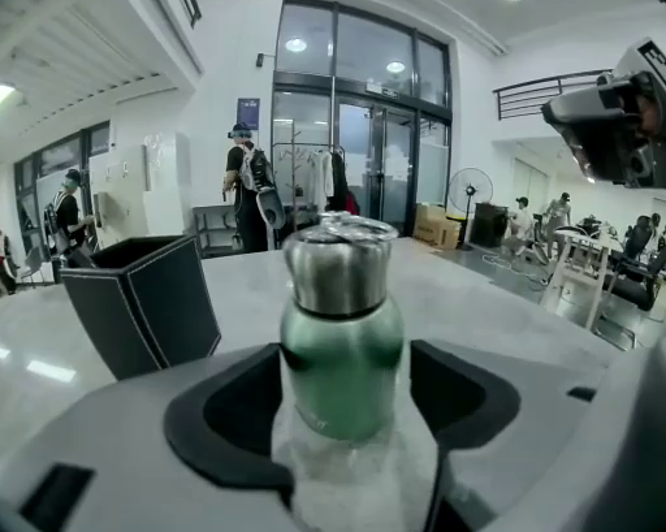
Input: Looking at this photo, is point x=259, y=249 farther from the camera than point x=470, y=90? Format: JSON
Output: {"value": false}
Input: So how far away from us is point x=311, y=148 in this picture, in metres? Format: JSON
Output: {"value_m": 2.51}
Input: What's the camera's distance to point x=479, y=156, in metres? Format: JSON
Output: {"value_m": 3.32}
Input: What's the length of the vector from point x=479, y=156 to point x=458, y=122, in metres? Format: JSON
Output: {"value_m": 0.93}
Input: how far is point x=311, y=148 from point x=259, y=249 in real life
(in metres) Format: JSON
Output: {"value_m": 1.60}
